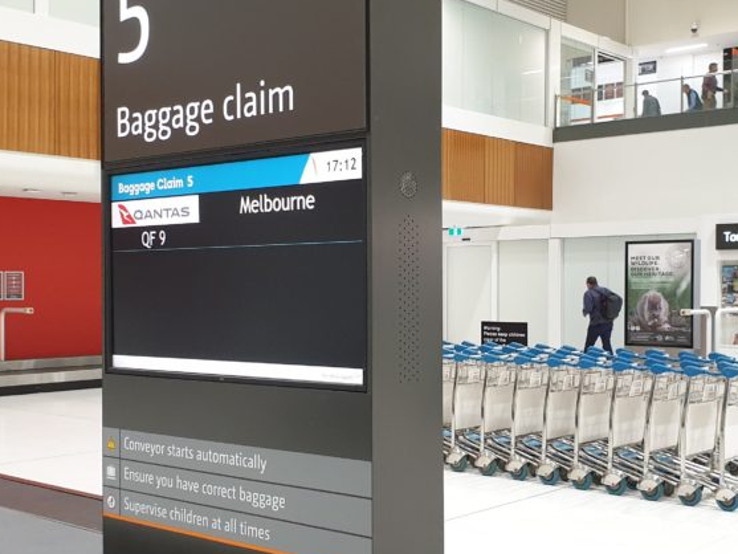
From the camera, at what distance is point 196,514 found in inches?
125

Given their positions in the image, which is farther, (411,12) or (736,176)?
(736,176)

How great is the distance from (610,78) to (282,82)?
17354mm

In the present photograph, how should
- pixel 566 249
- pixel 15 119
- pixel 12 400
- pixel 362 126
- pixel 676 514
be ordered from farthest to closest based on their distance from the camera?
pixel 566 249 → pixel 12 400 → pixel 15 119 → pixel 676 514 → pixel 362 126

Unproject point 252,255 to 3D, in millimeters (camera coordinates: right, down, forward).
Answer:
(-361, -67, 3026)

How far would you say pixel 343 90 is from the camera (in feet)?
9.02

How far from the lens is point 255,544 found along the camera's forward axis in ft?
9.81

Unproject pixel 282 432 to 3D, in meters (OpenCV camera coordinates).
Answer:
(-0.26, 0.47, 2.91)

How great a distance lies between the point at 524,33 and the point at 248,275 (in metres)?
15.7

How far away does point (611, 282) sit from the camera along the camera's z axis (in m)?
16.7

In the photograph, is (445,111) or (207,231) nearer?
(207,231)

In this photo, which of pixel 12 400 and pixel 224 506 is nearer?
pixel 224 506

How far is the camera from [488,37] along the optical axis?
16956 mm

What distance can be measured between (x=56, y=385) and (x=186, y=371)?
42.2ft

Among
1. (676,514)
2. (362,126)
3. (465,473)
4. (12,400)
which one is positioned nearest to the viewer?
(362,126)

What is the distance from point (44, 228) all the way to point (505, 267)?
8.23 meters

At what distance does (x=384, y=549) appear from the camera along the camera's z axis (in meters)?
2.72

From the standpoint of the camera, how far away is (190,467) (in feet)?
10.5

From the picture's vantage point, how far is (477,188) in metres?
16.2

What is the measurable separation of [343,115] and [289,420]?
2.98 feet

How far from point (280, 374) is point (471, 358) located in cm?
570

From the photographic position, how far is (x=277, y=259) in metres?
2.95

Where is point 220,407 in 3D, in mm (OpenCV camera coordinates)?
(-472, 416, 3102)
